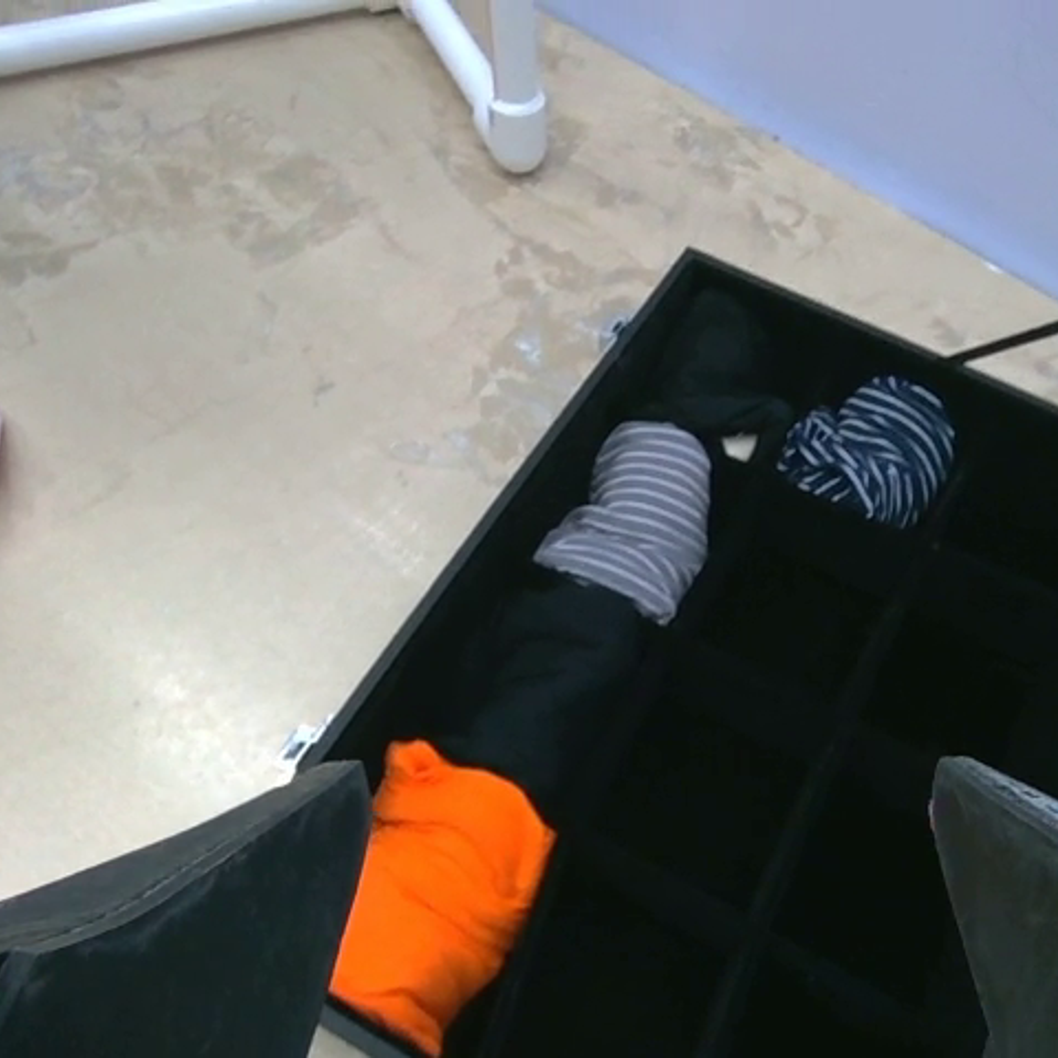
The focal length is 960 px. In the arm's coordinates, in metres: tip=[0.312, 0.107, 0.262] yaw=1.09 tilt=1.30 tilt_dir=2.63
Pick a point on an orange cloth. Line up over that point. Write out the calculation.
Orange cloth: pixel (461, 843)
Spot straight below the gripper: (602, 974)
Gap right in the image ≈ -0.049 m
Gap up in the image ≈ 0.041 m
Image right, in the arm's axes = (cos(yaw), sin(yaw)) = (cos(1.09), sin(1.09)) = (0.462, 0.887)
Image up, in the arm's axes = (-sin(yaw), cos(yaw)) = (-0.887, 0.462)
Move = gap right × image right + gap up × image up = -0.049 × (0.462, 0.887) + 0.041 × (-0.887, 0.462) = (-0.059, -0.025) m
Target = tip + move = (0.312, 0.107) + (-0.059, -0.025) = (0.253, 0.082) m
Length of the move = √((-0.059)² + (-0.025)²) = 0.064 m
Lined up before moving (within 0.02 m)? 0.064 ≥ 0.02, so no
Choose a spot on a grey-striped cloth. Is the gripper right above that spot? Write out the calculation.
Grey-striped cloth: pixel (622, 545)
Spot straight below the gripper: (602, 974)
Gap right in the image ≈ 0.004 m
Gap up in the image ≈ 0.160 m
Image right, in the arm's axes = (cos(yaw), sin(yaw)) = (cos(1.09), sin(1.09)) = (0.462, 0.887)
Image up, in the arm's axes = (-sin(yaw), cos(yaw)) = (-0.887, 0.462)
Move = gap right × image right + gap up × image up = 0.004 × (0.462, 0.887) + 0.160 × (-0.887, 0.462) = (-0.140, 0.077) m
Target = tip + move = (0.312, 0.107) + (-0.140, 0.077) = (0.172, 0.184) m
Length of the move = √((-0.140)² + 0.077²) = 0.160 m
Lined up (within 0.02 m)? 0.160 ≥ 0.02, so no
